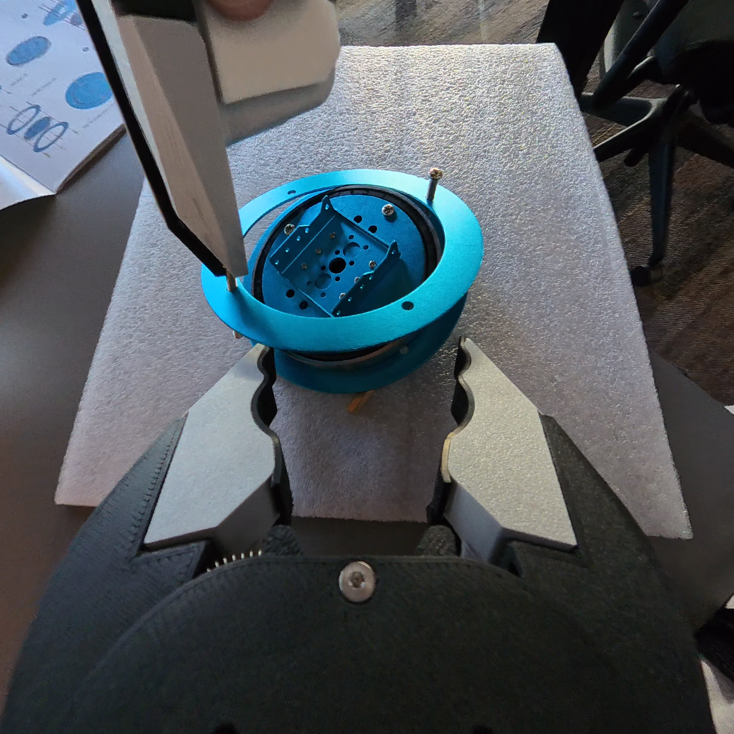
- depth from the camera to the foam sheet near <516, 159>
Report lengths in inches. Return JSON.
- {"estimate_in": 7.0}
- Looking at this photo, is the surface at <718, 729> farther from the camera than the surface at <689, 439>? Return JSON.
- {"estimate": false}
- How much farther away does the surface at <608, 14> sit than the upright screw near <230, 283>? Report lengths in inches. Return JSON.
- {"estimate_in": 9.8}
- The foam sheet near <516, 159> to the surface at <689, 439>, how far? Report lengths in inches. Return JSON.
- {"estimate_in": 6.6}
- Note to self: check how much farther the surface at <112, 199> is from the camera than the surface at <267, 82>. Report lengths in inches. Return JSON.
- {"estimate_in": 4.9}
